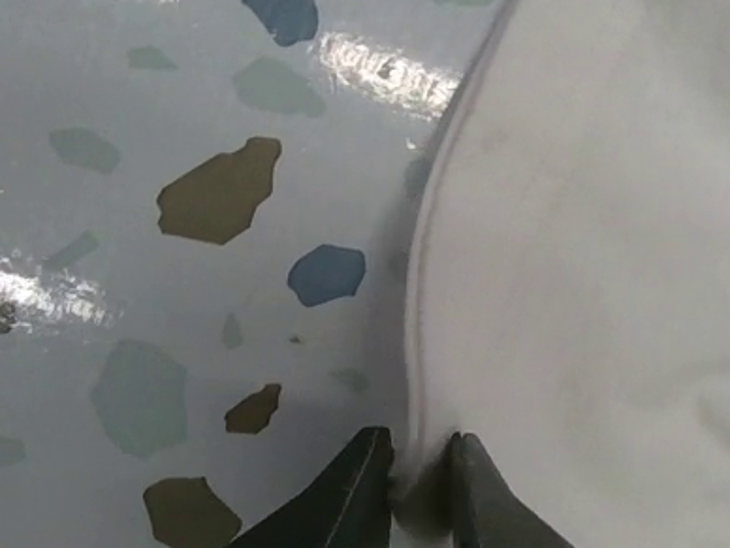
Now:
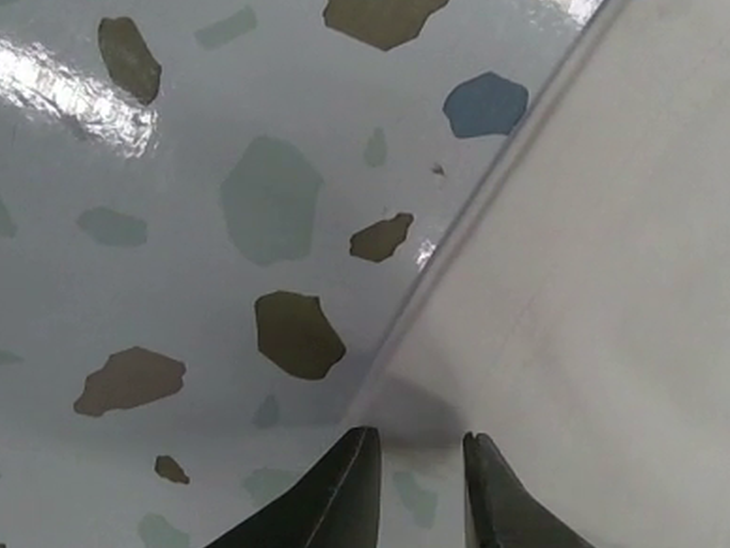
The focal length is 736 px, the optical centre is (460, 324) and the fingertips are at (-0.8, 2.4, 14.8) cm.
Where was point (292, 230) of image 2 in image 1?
[167, 420]
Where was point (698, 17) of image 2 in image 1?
[518, 144]
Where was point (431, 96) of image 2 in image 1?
[274, 276]
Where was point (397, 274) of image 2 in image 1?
[276, 440]
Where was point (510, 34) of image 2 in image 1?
[336, 208]
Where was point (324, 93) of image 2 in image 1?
[173, 291]
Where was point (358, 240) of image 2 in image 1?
[232, 416]
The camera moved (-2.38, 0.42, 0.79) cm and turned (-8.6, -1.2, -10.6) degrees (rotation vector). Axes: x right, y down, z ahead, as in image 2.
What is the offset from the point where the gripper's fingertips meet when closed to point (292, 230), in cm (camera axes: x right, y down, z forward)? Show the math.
Same point in image 1: (167, 420)
Lens distortion: small
With the camera's turn undone = (167, 420) rotated by (8.6, 1.2, 10.6) degrees = (183, 256)
Parallax in x = 183 − 292 = -109 px
Pixels from centre = 183 − 460 = -277 px
Depth = (focal length × move right − pixels from centre × move ahead) / parallax = (736 × (-2.38) − (-277) × 0.79) / (-109) = (-1751.68 − (-218.83)) / (-109) = -1532.85 / (-109) = 14.1 cm
Right of the camera = (x − centre x) × depth / focal length = (292 − 460) × 14.1 / 736 = -3.2 cm
Down from the camera = (y − centre y) × depth / focal length = (230 − 324) × 14.1 / 736 = -1.8 cm
Offset = (right, down, depth) − fingertips = (-3.2, -1.8, 14.1) − (-0.8, 2.4, 14.8) = (-2.4, -4.2, -0.7) cm
Between the fingers? no
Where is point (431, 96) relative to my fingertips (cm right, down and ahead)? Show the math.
Same point in image 1: (274, 276)
Lens distortion: small
With the camera's turn undone = (274, 276) rotated by (8.6, 1.2, 10.6) degrees = (308, 131)
Parallax in x = 308 − 431 = -123 px
Pixels from centre = 308 − 460 = -152 px
Depth = (focal length × move right − pixels from centre × move ahead) / parallax = (736 × (-2.38) − (-152) × 0.79) / (-123) = (-1751.68 − (-120.08)) / (-123) = -1631.6 / (-123) = 13.3 cm
Right of the camera = (x − centre x) × depth / focal length = (431 − 460) × 13.3 / 736 = -0.5 cm
Down from the camera = (y − centre y) × depth / focal length = (96 − 324) × 13.3 / 736 = -4.1 cm
Offset = (right, down, depth) − fingertips = (-0.5, -4.1, 13.3) − (-0.8, 2.4, 14.8) = (0.3, -6.5, -1.5) cm
Between the fingers? no
